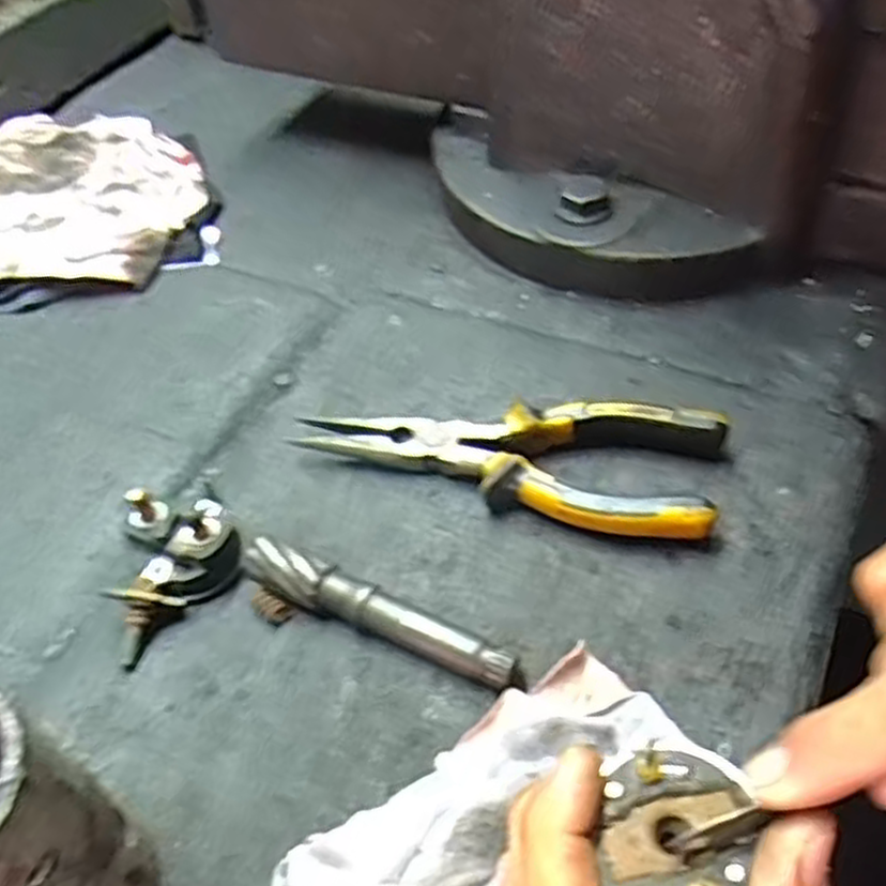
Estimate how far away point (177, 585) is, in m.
0.326
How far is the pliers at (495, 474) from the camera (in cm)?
37.9
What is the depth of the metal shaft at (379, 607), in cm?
33.6
